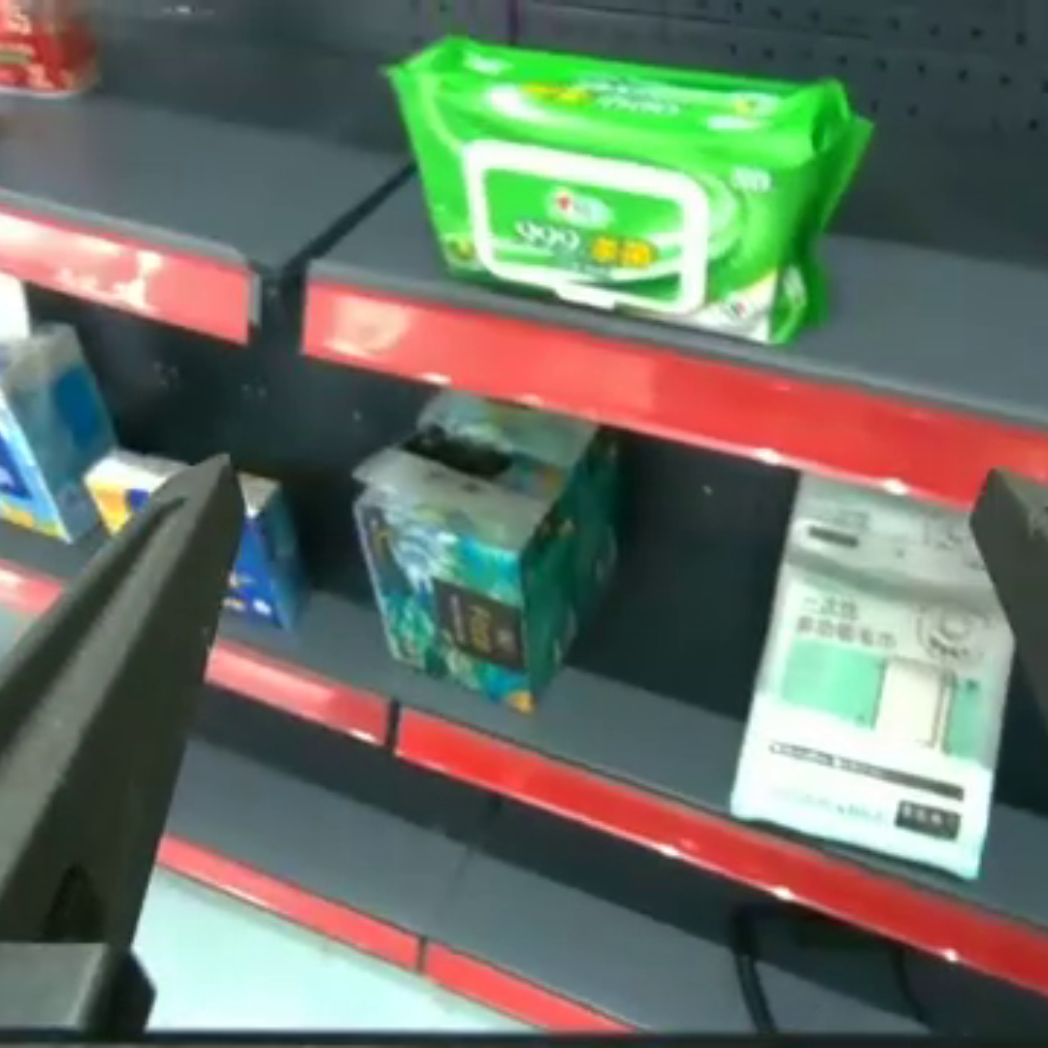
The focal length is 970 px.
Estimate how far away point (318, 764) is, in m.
1.043
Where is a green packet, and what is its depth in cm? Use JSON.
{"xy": [633, 184], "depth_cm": 39.0}
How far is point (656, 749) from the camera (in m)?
0.698
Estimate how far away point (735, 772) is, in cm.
68.6
